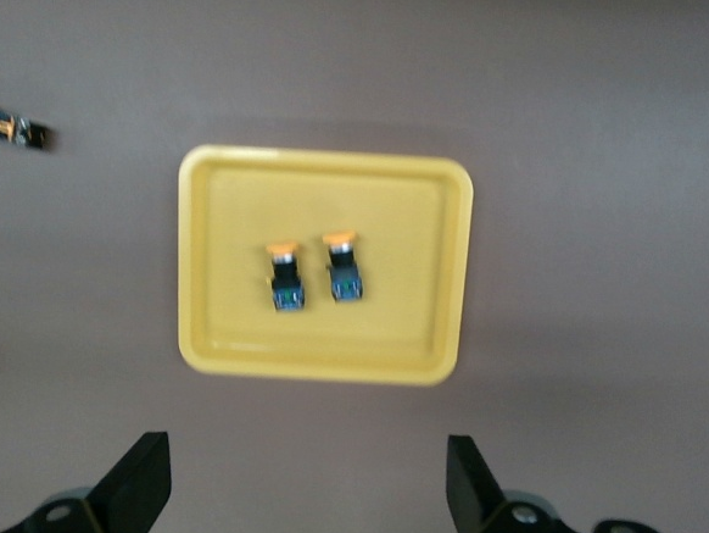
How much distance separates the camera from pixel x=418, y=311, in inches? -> 22.9 inches.
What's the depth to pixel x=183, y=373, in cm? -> 58.9 centimeters.
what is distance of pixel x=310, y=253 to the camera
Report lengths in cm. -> 57.0 centimeters.
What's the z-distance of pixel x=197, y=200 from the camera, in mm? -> 546 millimeters.
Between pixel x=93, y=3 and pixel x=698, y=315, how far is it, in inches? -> 31.7 inches.
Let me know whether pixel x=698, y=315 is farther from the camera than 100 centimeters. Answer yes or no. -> No.
